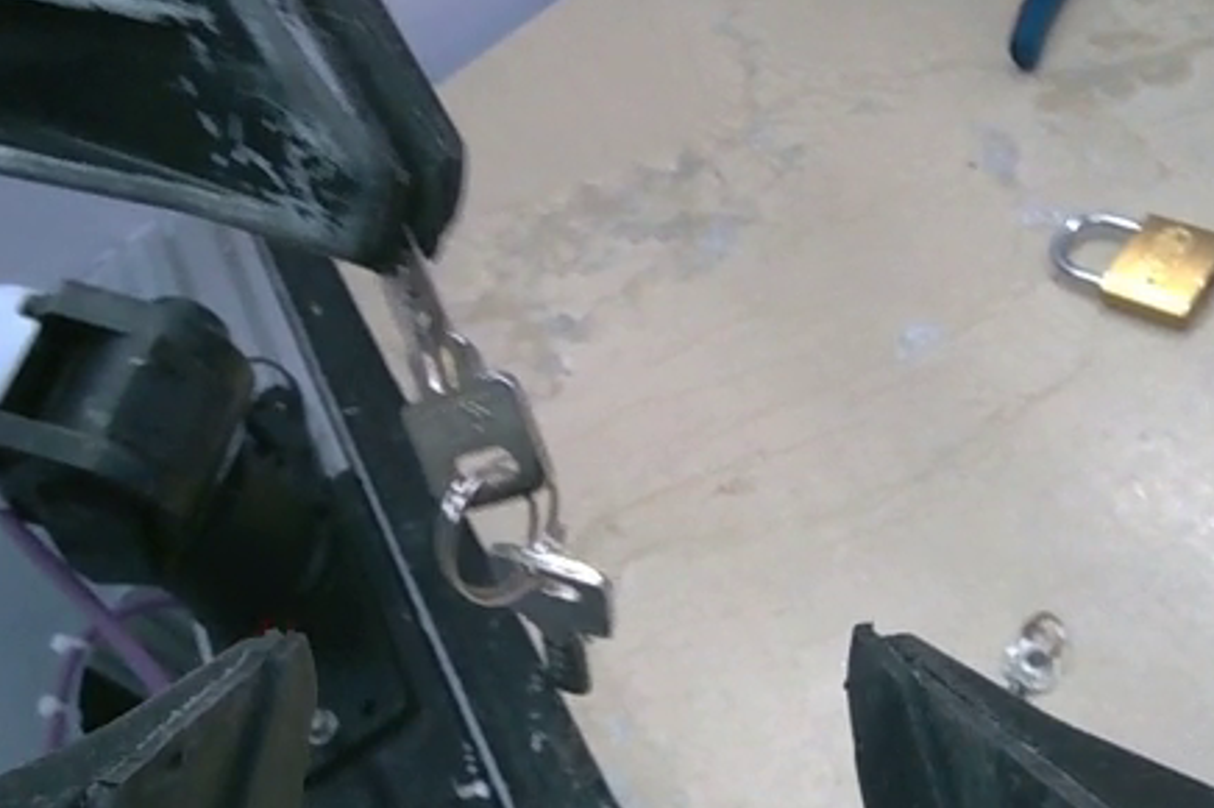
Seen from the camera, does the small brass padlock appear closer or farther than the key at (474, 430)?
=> Farther
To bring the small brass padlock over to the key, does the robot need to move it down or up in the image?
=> Down
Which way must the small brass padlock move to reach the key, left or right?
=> Left
